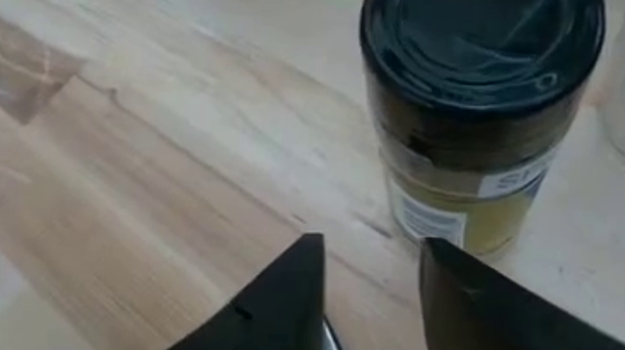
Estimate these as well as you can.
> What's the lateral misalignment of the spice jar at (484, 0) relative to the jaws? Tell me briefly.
Something like 0.020 meters right.
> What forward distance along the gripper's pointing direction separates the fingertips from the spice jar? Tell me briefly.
Still 0.014 meters.
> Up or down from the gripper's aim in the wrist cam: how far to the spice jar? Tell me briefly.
Estimate: 0.048 meters up.
